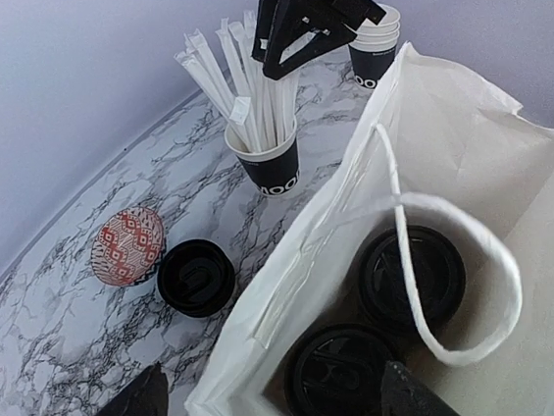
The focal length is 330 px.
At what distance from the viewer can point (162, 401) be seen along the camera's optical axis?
8.7 centimetres

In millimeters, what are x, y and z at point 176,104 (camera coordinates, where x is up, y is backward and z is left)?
(213, -636, 206)

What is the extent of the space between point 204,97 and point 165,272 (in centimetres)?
39.0

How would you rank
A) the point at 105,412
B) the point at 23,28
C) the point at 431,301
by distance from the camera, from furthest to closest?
the point at 23,28, the point at 431,301, the point at 105,412

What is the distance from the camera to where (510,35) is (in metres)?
0.42

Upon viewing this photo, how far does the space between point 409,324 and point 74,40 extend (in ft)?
1.97

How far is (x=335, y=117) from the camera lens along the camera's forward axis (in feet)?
1.72

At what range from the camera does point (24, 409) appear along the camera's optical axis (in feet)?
1.13

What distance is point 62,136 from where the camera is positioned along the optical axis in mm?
503

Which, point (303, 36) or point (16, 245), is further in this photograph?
point (16, 245)

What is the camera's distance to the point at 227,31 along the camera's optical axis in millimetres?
326

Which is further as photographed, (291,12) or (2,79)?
(2,79)

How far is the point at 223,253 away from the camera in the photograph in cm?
37.7

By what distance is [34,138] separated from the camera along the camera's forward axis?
0.46m

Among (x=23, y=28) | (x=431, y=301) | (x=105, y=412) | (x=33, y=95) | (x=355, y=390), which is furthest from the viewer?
(x=33, y=95)

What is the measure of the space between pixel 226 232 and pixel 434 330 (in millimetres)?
304

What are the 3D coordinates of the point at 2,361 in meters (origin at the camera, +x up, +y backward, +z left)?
(-0.267, -0.395, 0.478)

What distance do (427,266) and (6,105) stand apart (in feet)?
2.02

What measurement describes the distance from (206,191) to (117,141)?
0.839ft

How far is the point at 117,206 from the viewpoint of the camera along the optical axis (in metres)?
0.52

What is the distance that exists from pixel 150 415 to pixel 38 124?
0.57m

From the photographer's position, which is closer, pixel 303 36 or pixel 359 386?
pixel 359 386

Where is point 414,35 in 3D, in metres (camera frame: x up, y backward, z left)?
(0.353, -0.578, -0.283)
